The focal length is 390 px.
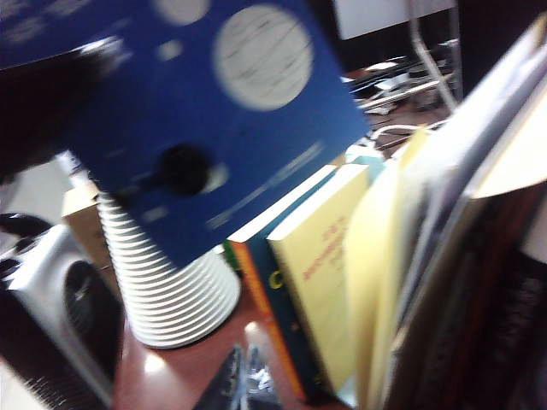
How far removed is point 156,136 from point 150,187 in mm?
32

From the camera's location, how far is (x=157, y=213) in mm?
249

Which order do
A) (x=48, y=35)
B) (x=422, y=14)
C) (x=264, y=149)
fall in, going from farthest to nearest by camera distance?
1. (x=422, y=14)
2. (x=264, y=149)
3. (x=48, y=35)

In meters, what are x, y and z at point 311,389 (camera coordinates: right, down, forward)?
(0.036, 0.200, 0.418)

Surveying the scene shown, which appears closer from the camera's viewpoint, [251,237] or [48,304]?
[251,237]

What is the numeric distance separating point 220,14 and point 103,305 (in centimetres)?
51.9

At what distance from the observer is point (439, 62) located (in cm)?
104.2

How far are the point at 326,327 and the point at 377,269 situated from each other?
184mm

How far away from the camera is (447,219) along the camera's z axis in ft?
0.54

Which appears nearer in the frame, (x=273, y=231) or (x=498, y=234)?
(x=498, y=234)

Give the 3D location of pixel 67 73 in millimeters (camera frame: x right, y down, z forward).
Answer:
(-113, -70, 209)

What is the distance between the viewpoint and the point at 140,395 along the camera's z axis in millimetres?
491

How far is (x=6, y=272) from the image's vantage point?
1.602 ft

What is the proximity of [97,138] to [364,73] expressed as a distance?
0.99 metres

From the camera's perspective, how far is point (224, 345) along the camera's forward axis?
1.717ft

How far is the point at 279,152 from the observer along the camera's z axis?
276 mm

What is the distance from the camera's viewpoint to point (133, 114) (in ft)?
0.76

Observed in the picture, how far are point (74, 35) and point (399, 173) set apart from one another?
18.7 centimetres

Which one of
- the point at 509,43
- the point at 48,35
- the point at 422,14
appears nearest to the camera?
the point at 48,35

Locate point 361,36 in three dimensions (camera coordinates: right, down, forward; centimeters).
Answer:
(20.0, -40.0, 93.3)

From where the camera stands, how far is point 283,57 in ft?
0.85

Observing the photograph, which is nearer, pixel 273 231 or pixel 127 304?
pixel 273 231

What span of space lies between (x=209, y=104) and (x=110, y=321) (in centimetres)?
49.6
